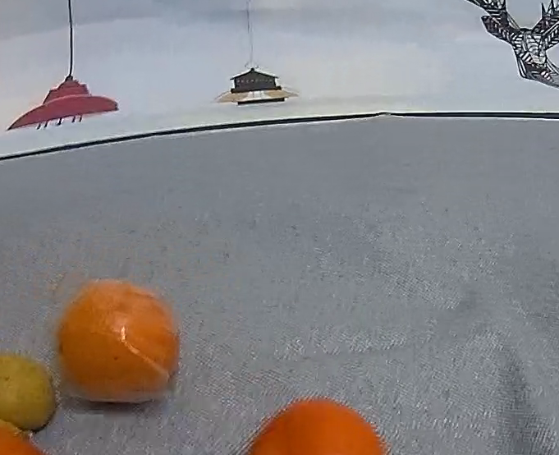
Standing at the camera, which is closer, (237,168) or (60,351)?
(60,351)

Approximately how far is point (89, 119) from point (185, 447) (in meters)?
0.287

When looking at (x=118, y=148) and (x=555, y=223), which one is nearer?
(x=555, y=223)

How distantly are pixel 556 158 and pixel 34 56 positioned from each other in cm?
37.3

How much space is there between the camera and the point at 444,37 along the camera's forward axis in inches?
18.15

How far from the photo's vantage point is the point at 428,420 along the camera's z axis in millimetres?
166

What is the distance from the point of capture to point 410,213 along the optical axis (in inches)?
10.63

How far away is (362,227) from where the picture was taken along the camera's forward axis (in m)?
0.260

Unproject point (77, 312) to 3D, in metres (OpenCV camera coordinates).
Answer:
(-0.061, 0.024, 0.177)

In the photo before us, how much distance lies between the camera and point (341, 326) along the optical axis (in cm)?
20.4

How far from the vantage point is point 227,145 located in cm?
34.0

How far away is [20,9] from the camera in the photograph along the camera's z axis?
0.425 m

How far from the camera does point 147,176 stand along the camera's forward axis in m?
0.314

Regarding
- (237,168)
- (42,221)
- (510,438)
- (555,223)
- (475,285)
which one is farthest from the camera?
(237,168)

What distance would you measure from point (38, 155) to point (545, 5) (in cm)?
40.5

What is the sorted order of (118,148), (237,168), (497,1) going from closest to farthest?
1. (237,168)
2. (118,148)
3. (497,1)

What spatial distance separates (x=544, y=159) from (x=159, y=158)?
8.33 inches

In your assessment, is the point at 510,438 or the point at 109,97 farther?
the point at 109,97

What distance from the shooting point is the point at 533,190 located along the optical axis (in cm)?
28.9

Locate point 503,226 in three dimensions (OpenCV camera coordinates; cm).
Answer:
(9.8, -0.3, 25.8)

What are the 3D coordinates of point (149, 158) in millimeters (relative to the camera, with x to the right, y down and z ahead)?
(-71, -40, 334)

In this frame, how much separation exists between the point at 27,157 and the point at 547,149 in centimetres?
30.8

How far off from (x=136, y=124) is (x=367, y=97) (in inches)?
5.87
